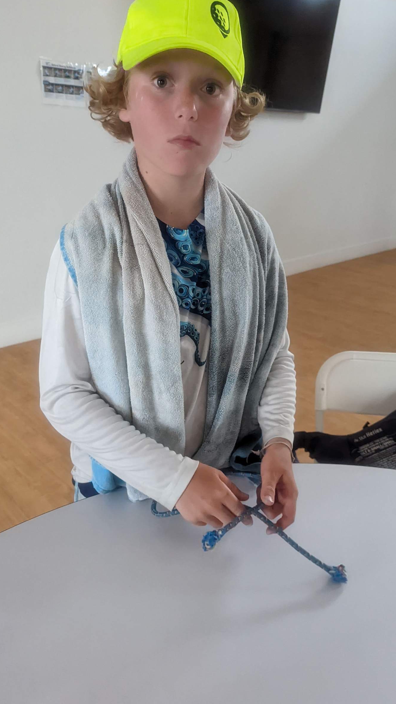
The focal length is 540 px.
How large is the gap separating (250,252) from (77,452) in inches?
16.4

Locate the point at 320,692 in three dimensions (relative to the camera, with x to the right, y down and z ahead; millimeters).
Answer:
(111, 308, 486)

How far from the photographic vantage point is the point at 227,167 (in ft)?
10.9

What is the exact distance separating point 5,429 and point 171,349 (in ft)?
4.82

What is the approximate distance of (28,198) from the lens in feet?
8.05

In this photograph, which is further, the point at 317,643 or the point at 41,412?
the point at 41,412

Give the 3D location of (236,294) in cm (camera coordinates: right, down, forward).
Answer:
(6, -9, 82)

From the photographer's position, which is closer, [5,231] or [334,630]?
[334,630]

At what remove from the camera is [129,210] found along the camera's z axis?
74 centimetres

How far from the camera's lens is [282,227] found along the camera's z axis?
12.9ft

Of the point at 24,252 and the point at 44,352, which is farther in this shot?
the point at 24,252

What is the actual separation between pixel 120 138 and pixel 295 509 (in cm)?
64

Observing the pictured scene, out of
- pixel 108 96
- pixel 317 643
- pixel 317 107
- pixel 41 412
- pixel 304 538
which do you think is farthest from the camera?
pixel 317 107

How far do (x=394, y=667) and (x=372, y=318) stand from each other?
2.91m

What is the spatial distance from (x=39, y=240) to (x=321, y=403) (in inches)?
73.4

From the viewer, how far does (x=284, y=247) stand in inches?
157

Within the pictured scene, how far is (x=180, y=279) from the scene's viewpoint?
799 mm

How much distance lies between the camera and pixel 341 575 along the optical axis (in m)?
0.60

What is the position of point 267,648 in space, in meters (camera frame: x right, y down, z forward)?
(0.07, 0.29, 0.52)

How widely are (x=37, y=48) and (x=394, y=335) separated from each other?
7.37ft

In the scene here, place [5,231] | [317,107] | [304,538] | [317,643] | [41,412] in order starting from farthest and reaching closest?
[317,107], [5,231], [41,412], [304,538], [317,643]

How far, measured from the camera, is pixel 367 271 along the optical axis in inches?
169

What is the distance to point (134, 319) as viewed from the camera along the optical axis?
0.72m
